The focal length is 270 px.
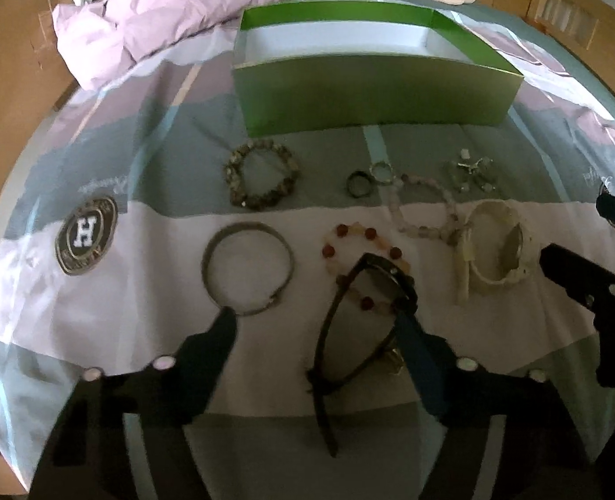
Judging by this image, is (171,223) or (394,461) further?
(171,223)

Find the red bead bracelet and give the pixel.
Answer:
[357, 247]

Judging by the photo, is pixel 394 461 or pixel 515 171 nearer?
pixel 394 461

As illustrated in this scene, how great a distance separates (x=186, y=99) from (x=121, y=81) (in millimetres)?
216

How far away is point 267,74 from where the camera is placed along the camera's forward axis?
0.160 metres

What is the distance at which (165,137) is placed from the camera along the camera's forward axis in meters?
0.224

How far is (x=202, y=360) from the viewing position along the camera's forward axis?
0.082 metres

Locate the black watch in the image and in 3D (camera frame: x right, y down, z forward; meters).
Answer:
[368,308], at (0.035, 0.034, 0.152)

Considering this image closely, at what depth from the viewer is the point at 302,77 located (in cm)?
16.6

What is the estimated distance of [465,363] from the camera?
0.232 ft

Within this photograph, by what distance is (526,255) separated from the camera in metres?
0.127

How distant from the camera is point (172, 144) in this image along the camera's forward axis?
21.8 centimetres

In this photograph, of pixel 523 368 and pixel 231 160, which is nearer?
pixel 523 368

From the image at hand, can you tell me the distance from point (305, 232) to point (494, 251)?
0.138 metres

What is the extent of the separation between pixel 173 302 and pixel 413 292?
0.467ft

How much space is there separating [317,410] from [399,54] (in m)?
0.241

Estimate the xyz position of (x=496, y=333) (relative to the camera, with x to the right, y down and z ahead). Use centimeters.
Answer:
(12.3, 5.6, 13.9)

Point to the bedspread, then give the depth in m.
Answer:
(94, 313), 0.151 m

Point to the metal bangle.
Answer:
[248, 267]

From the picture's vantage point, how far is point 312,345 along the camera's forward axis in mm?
145

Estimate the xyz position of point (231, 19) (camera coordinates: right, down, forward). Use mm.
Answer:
(-160, -473, 386)

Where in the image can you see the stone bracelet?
[263,175]
